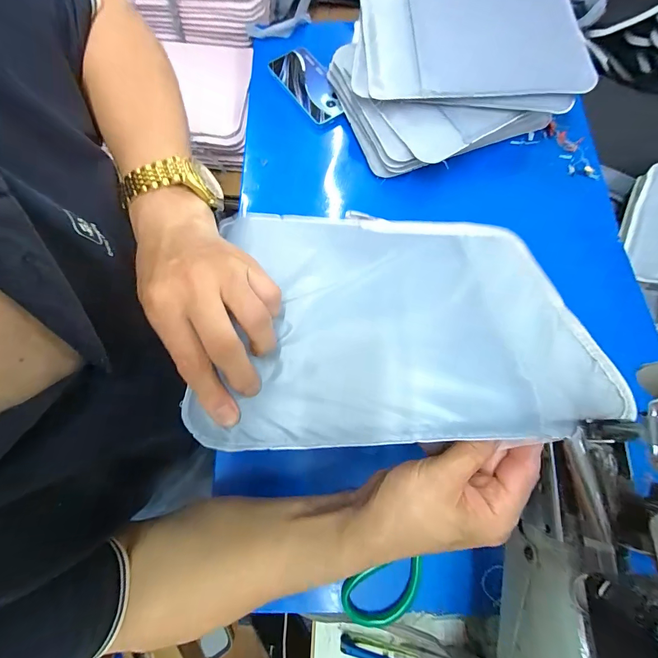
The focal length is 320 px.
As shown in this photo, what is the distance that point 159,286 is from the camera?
0.191m

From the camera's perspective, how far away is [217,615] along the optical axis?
0.779ft

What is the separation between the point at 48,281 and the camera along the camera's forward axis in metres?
0.180

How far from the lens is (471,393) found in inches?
8.51

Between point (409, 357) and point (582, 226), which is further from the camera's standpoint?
point (582, 226)

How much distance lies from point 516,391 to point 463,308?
7.6 cm

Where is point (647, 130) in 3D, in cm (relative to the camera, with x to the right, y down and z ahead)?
(59.9, -37.3, 60.8)

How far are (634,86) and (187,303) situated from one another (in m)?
0.865

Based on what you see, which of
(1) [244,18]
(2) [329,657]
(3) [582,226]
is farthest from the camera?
(1) [244,18]

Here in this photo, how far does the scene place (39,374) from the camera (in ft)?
0.658

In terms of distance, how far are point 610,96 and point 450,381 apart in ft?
2.478

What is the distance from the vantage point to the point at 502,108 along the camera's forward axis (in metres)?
0.454

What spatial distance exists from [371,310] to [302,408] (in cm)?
9.6

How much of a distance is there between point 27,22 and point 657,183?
0.842m

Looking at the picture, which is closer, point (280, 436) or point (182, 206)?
point (280, 436)

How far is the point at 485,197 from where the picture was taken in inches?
20.40

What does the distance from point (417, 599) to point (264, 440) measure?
0.862ft

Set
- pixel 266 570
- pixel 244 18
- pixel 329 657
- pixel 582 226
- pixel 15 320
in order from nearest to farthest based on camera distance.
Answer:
pixel 15 320 < pixel 266 570 < pixel 329 657 < pixel 582 226 < pixel 244 18

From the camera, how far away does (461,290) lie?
0.274m

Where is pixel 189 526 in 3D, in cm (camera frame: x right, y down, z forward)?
(-11.7, 16.6, 27.3)

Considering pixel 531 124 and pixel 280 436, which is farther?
pixel 531 124

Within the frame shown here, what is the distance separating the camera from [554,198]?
1.660 feet

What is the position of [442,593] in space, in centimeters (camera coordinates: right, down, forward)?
(11.4, 26.5, 32.3)
